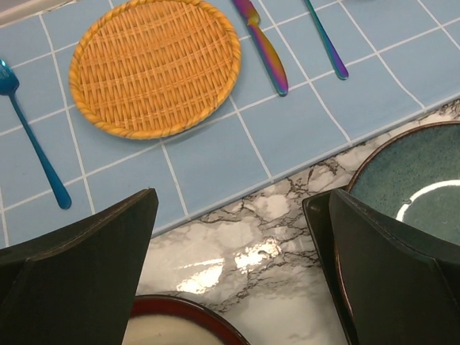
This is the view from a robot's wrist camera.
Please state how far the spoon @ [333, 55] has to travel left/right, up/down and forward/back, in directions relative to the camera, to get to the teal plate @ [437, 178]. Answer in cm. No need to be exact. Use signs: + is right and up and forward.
(7, -13, -8)
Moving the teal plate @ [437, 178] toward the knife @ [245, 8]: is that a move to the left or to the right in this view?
left
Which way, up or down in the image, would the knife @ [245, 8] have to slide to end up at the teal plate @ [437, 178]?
down
